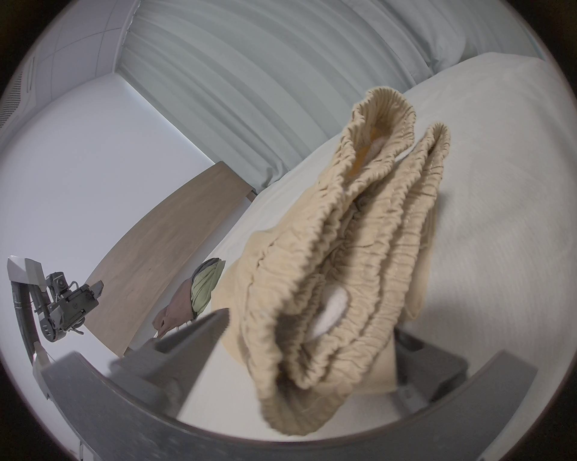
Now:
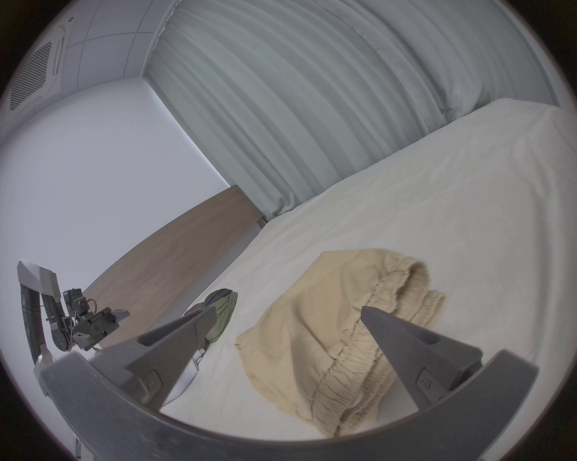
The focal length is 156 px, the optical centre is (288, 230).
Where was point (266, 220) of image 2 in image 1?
[255, 192]
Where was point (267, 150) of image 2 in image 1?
[248, 118]
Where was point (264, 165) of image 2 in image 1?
[247, 136]
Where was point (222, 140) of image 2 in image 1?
[201, 117]
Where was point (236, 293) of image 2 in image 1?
[224, 261]
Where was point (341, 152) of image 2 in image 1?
[326, 110]
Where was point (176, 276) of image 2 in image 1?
[168, 259]
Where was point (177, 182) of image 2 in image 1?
[160, 166]
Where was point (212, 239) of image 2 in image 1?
[202, 217]
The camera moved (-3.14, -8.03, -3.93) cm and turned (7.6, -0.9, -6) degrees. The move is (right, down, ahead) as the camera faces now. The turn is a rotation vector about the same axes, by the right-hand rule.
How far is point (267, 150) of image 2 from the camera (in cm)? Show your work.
Same point in image 1: (248, 118)
Lens distortion: too large to triangulate
Depth by eye ≈ 106.2 cm
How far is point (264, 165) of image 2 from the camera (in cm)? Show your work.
Same point in image 1: (247, 136)
Lens distortion: too large to triangulate
Depth by eye ≈ 116.2 cm
